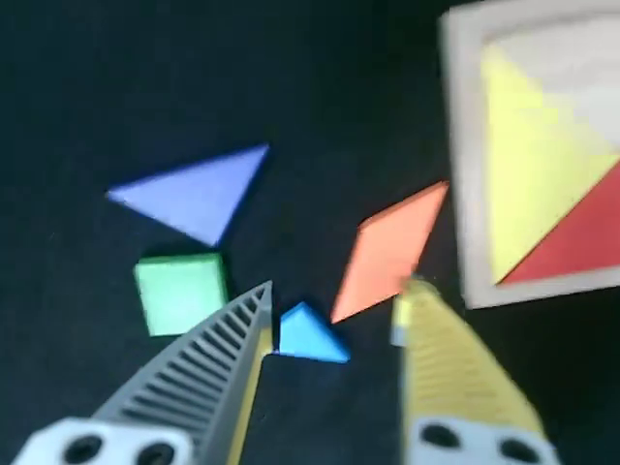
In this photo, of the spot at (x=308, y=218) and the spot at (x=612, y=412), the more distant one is the spot at (x=612, y=412).
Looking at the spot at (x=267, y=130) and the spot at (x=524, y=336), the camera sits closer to the spot at (x=267, y=130).
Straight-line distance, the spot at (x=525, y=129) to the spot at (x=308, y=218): 8.7 cm.
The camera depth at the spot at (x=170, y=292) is 18.4 cm.
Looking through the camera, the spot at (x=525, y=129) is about 16.2 cm away.
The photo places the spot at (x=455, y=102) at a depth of 16.0 cm.
